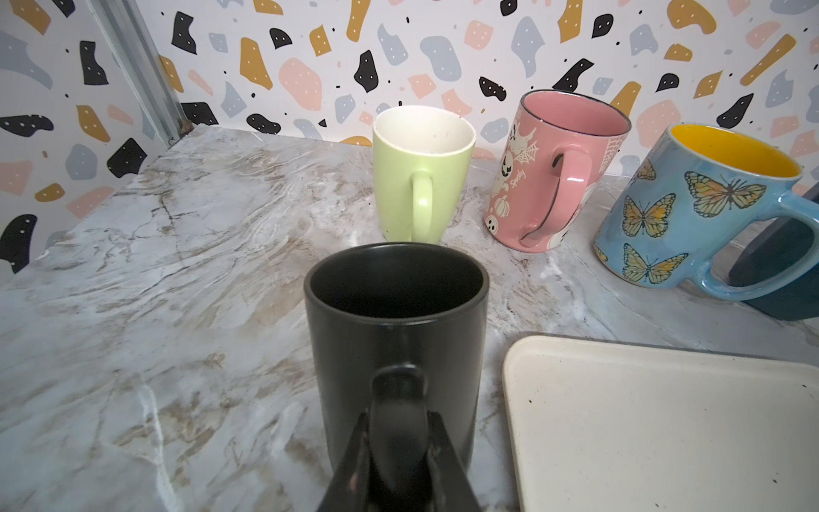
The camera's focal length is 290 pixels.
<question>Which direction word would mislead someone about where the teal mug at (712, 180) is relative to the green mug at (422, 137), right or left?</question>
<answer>left</answer>
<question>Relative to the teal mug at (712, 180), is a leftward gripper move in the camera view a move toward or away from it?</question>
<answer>away from</answer>
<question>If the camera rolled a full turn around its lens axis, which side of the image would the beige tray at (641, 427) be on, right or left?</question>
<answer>right</answer>
